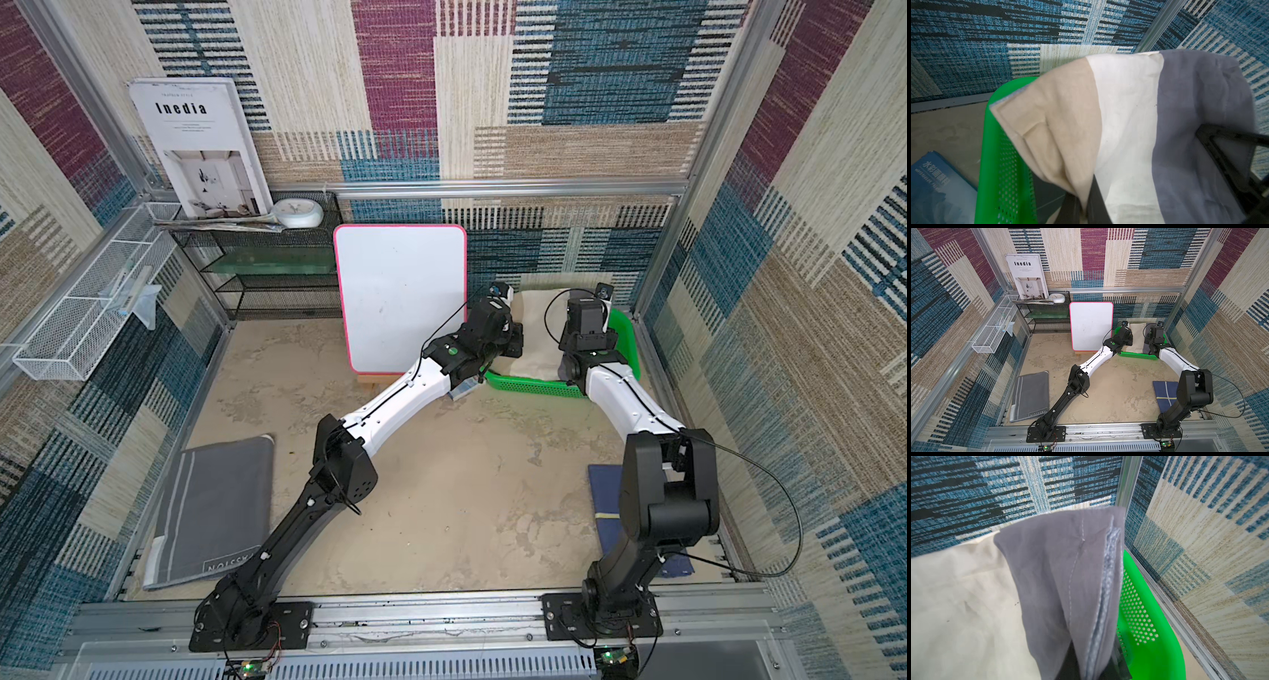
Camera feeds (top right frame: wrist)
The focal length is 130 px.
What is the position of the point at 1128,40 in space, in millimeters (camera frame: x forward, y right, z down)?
(391, 140, -200)

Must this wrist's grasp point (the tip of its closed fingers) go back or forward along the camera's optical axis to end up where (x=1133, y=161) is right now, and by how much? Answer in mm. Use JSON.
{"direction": "forward", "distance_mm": 51}

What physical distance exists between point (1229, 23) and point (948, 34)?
54.3 cm

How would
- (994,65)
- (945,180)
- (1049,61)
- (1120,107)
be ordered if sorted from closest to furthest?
(1120,107), (945,180), (994,65), (1049,61)

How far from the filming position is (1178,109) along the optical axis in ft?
0.46

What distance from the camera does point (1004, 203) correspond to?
0.15 metres

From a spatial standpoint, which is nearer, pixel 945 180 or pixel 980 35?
pixel 945 180

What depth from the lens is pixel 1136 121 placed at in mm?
134

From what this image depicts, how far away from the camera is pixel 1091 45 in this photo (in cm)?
33.9

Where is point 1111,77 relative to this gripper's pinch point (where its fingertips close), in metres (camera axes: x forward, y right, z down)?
(0.001, 0.021, -0.073)

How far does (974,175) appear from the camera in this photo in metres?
0.21

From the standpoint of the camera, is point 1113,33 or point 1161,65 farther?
point 1113,33

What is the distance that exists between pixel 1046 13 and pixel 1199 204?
1.132 feet

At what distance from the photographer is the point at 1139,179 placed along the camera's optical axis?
0.15m

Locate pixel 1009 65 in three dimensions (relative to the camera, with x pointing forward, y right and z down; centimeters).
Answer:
(27.7, -16.4, -9.0)

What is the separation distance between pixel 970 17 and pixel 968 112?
17.0 cm

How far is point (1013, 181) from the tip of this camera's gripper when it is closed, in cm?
14.1

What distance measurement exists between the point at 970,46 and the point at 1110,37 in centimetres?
31.5

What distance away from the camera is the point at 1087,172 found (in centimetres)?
7.7

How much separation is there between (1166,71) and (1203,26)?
1.046ft

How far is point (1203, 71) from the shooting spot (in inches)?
5.11

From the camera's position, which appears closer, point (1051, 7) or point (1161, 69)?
point (1161, 69)

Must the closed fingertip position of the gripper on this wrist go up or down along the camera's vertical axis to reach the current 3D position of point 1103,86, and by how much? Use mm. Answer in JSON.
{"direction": "up", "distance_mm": 66}

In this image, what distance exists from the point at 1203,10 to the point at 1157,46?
0.389ft

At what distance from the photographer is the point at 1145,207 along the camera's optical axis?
14.8 centimetres

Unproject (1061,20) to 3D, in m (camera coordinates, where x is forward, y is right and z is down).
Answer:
(0.256, -0.045, -0.169)

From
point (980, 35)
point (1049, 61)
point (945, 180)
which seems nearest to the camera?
point (945, 180)
